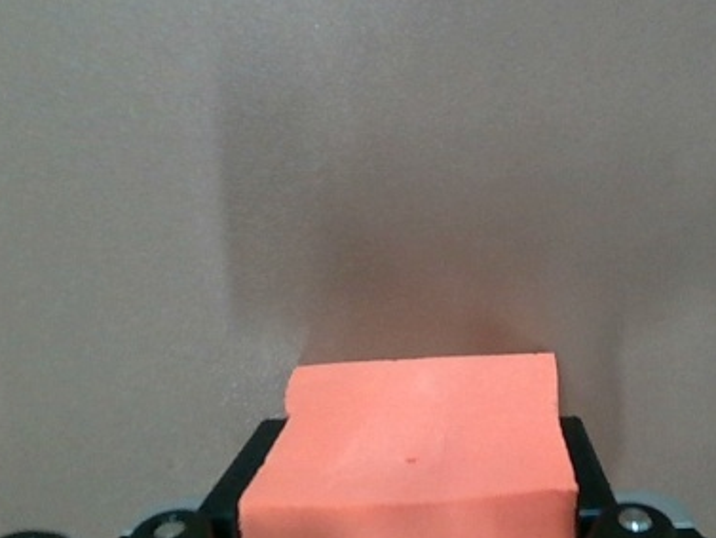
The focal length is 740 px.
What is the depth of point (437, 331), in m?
0.17
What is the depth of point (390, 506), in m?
0.12
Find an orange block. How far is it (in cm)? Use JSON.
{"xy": [409, 506], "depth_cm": 11.7}
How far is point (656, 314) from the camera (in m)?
0.17
